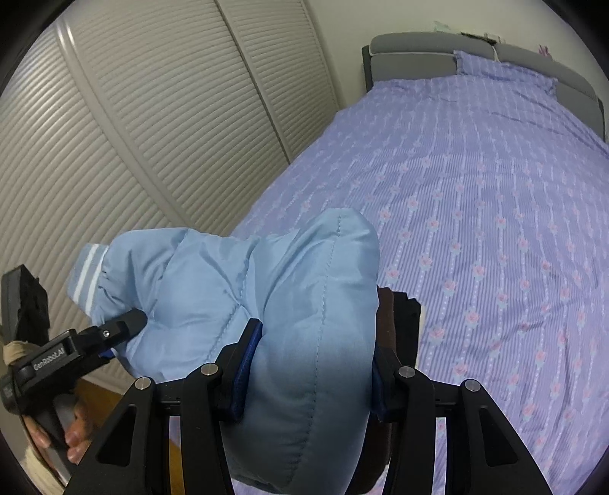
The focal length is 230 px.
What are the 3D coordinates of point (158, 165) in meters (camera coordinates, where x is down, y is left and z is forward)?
(-0.424, 0.661, 0.825)

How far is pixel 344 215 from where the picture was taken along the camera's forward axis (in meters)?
0.13

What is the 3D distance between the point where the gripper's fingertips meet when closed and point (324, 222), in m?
0.06

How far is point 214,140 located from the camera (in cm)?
103.3

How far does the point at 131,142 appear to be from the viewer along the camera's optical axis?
0.67m

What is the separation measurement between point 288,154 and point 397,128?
0.95m

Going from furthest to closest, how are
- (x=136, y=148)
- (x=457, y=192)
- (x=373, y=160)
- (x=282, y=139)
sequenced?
(x=282, y=139) > (x=136, y=148) > (x=373, y=160) > (x=457, y=192)

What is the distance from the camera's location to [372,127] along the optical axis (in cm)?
75.5

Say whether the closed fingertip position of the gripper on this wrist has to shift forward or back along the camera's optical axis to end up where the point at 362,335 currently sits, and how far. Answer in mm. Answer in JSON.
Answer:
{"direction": "back", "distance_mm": 38}

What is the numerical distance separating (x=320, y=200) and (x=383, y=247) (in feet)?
0.71

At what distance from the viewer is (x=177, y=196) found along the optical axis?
96.5cm

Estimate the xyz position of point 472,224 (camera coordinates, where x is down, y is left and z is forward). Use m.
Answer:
(-0.072, -0.328, 0.383)

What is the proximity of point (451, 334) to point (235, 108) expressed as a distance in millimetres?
1361

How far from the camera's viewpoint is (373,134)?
712 mm

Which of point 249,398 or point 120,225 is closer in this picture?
point 249,398

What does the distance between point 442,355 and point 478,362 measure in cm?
6.2

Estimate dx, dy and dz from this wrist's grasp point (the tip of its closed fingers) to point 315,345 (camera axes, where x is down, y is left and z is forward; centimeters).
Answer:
(-0.4, -0.2, -4.3)

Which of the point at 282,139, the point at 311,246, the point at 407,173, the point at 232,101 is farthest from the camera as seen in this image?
the point at 282,139

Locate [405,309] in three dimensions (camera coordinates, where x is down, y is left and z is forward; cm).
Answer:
(5.7, -11.5, 25.6)

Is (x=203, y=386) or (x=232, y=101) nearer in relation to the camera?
(x=203, y=386)

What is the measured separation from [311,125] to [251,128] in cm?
59.4

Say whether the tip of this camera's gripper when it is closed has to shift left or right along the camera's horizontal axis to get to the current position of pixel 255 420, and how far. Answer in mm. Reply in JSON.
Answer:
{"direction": "left", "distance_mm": 21}

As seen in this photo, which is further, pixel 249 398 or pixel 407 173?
pixel 407 173

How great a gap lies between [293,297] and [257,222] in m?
0.53

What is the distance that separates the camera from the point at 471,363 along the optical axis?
26.1 cm

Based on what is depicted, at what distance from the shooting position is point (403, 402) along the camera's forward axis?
0.07m

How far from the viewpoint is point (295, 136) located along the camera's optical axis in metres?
1.50
